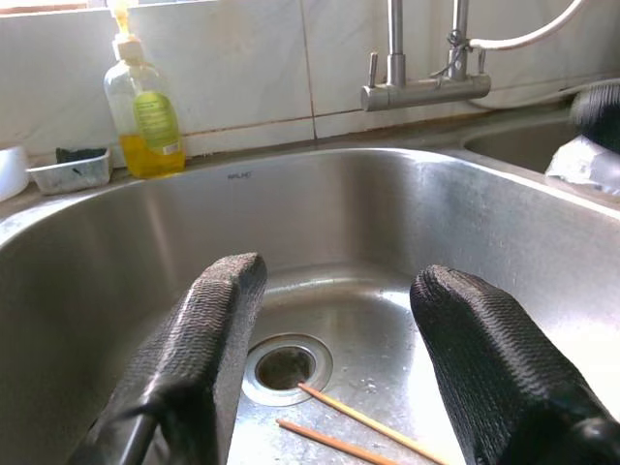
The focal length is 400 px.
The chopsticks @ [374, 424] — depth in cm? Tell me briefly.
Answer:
Depth: 35.8cm.
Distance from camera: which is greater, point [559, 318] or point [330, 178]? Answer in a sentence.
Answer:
Point [330, 178] is the more distant one.
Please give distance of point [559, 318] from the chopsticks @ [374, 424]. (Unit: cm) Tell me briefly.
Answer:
Straight line: 18.2cm.
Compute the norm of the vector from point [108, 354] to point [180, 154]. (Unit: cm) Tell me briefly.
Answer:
Estimated: 23.5cm.
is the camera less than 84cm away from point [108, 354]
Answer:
yes
